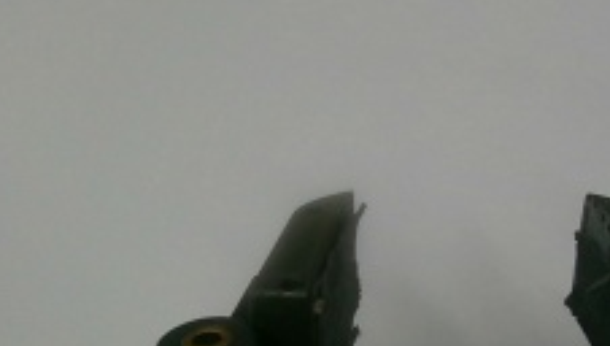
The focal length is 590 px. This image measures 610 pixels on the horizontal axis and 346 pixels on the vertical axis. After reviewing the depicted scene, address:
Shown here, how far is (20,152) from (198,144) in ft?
0.223

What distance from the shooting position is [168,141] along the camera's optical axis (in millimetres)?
241

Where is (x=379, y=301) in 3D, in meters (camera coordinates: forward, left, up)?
(0.180, -0.023, -0.040)

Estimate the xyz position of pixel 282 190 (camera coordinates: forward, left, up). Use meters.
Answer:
(0.217, 0.007, -0.007)

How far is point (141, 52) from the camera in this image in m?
0.283

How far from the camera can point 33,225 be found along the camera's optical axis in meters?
0.222

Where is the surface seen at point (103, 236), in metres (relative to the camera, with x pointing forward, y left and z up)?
(0.214, 0.067, -0.022)

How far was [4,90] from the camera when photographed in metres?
0.276

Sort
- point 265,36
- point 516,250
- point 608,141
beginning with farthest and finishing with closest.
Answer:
point 265,36 → point 608,141 → point 516,250

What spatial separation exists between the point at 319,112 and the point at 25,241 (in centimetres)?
11.4

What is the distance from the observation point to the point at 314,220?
0.304 feet

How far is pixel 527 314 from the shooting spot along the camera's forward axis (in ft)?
0.553

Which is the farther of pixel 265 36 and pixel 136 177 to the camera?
pixel 265 36

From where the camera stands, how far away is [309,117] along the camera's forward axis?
9.48 inches

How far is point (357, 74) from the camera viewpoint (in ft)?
0.837

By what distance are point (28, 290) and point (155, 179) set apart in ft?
0.180

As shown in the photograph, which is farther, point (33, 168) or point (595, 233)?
point (33, 168)

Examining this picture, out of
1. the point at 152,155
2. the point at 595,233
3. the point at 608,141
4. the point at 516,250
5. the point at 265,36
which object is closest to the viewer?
the point at 595,233

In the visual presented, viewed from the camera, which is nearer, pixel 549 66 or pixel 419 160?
pixel 419 160

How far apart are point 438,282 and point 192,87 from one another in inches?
5.46

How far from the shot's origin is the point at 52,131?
10.01 inches

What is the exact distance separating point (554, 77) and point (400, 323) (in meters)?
0.133

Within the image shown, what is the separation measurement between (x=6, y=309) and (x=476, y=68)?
0.194 m
